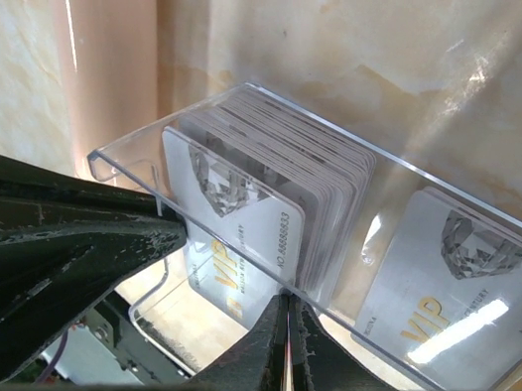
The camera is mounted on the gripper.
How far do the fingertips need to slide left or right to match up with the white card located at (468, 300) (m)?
0.057 metres right
